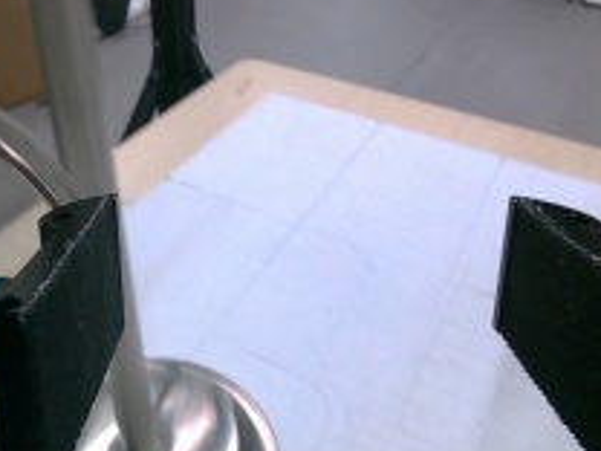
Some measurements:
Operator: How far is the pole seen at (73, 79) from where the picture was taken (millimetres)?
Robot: Depth: 176 mm.
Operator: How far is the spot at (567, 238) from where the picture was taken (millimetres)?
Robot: Depth: 87 mm.
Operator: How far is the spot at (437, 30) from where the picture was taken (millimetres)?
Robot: Depth: 2545 mm.
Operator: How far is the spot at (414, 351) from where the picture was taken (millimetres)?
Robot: Depth: 425 mm.
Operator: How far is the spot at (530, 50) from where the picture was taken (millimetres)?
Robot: Depth: 2438 mm.
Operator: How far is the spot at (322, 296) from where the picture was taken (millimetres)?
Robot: Depth: 458 mm.
